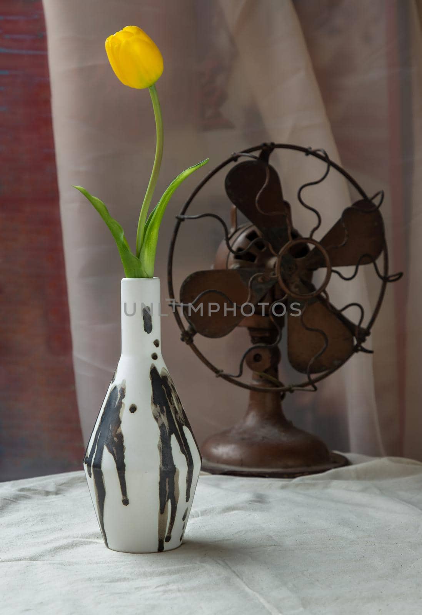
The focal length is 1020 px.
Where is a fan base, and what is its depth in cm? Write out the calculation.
Location: (274, 471)
Opposite edges: (204, 471), (347, 464)
Apparent span = √((347 - 204)² + (471 - 464)²) = 143 px
Physical span ≈ 17.7 cm
Distance from the camera = focal length × physical span / apparent span = 1020 × 17.7 / 143 = 126.3 cm
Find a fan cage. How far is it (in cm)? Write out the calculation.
Location: (189, 329)
Opposite edges: (267, 392), (280, 144)
Apparent span = √((280 - 267)² + (392 - 144)²) = 248 px
Physical span ≈ 30.8 cm
Distance from the camera = focal length × physical span / apparent span = 1020 × 30.8 / 248 = 126.7 cm
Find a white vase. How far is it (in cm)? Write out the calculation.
Location: (142, 438)
Opposite edges: (140, 279), (142, 552)
Apparent span = √((142 - 140)² + (552 - 279)²) = 273 px
Physical span ≈ 24.8 cm
Distance from the camera = focal length × physical span / apparent span = 1020 × 24.8 / 273 = 92.7 cm
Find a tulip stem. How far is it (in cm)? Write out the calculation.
Location: (154, 170)
Opposite edges: (138, 255), (155, 87)
Apparent span = √((155 - 138)² + (255 - 87)²) = 169 px
Physical span ≈ 16.1 cm
Distance from the camera = focal length × physical span / apparent span = 1020 × 16.1 / 169 = 97.2 cm
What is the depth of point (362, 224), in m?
1.275
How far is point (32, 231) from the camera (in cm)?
134.6
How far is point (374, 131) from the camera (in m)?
1.418
